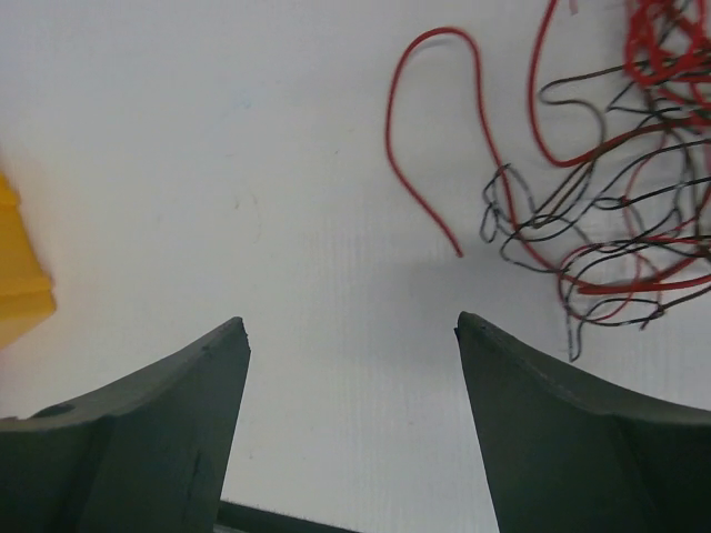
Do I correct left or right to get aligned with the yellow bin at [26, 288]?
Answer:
left
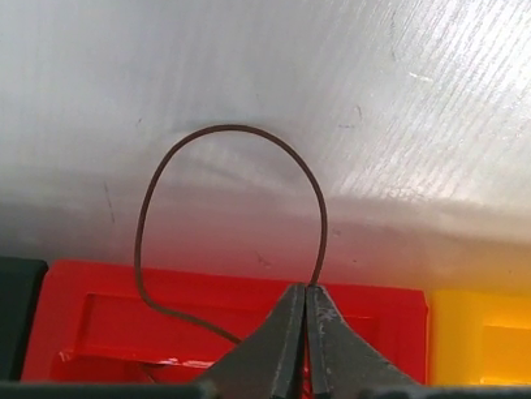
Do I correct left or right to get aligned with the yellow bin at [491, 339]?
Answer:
right
